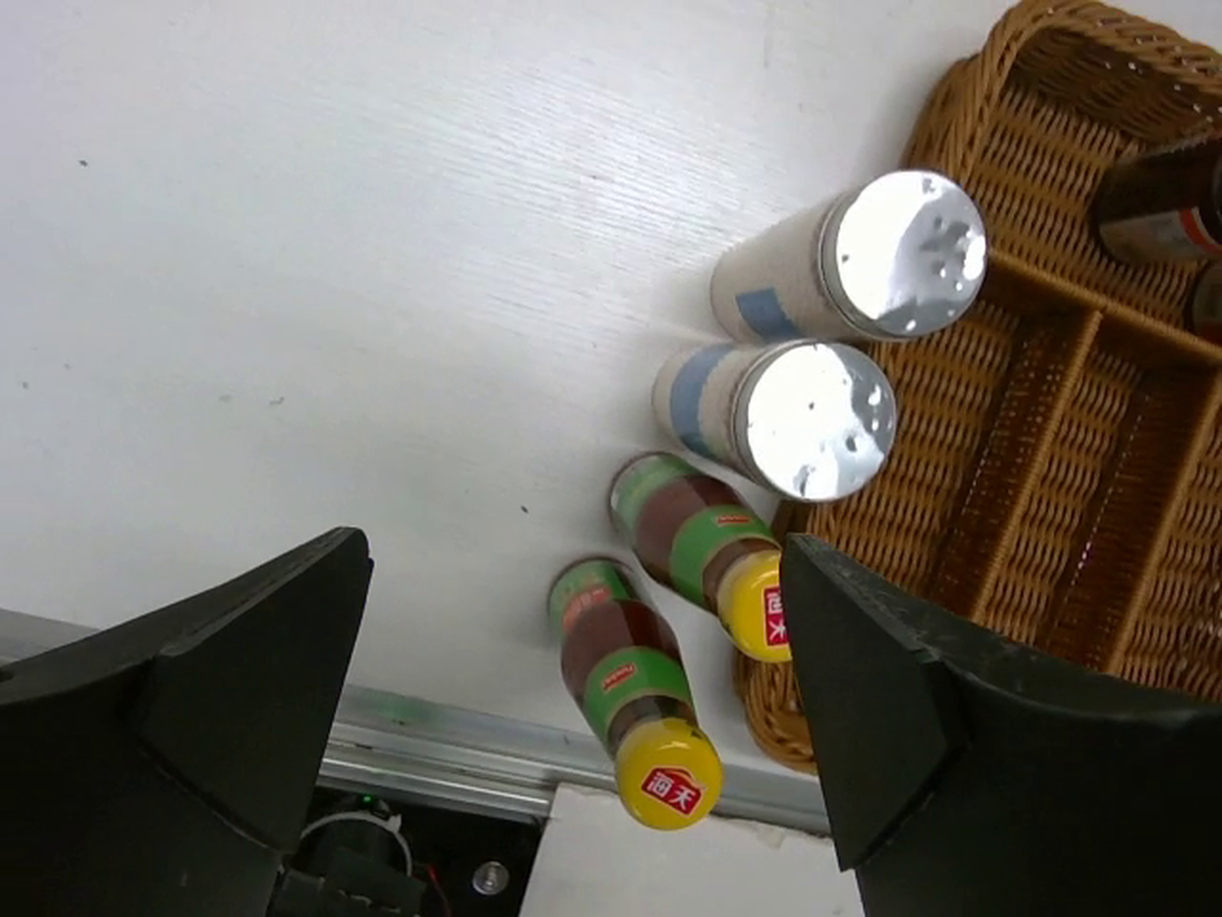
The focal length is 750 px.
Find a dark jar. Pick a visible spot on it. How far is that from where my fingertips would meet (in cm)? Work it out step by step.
Where the fingertips would meet: at (569, 550), depth: about 14.9 cm
Dark jar: at (1161, 203), depth: about 37.1 cm
Ahead = object depth - fingertip depth = 37.1 - 14.9 = 22.2 cm
Right of the fingertips: about 28.9 cm
Down from the fingertips: about -14.8 cm
Total distance = sqrt(ahead^2 + right^2 + down^2) = sqrt(22.2^2 + 28.9^2 + (-14.8)^2) = 39.3 cm
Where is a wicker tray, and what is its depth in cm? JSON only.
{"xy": [993, 497], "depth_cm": 39.9}
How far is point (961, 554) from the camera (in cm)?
41.1
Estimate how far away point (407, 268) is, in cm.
37.9
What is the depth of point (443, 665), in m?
0.410
